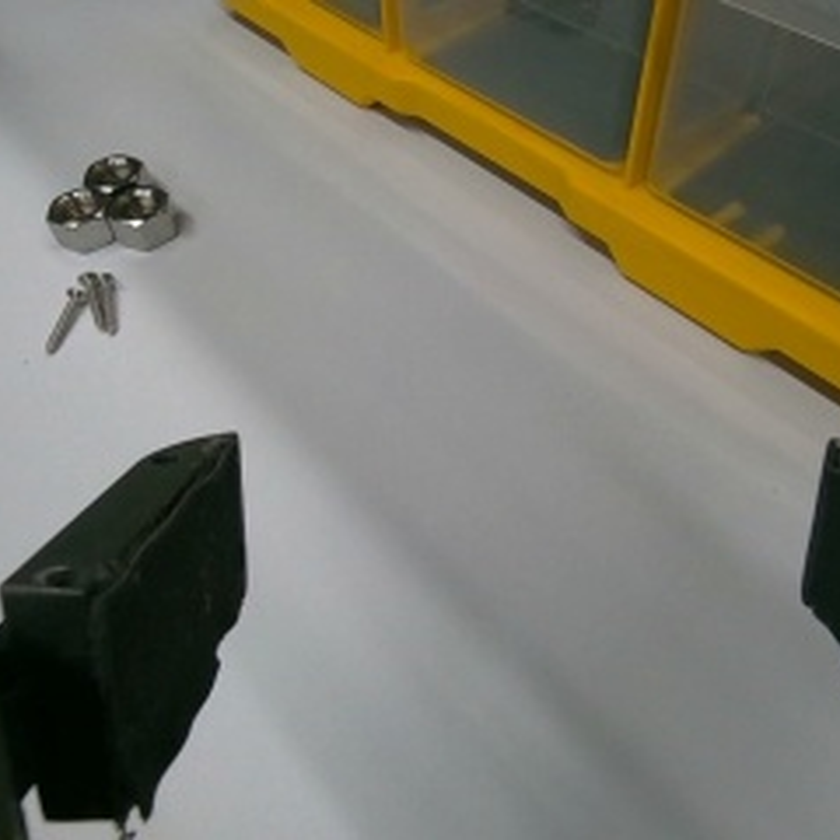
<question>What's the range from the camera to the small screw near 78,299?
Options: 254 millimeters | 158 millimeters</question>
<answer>254 millimeters</answer>
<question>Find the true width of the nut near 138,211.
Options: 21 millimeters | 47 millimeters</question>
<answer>21 millimeters</answer>
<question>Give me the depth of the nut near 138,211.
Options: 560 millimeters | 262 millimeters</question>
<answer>262 millimeters</answer>
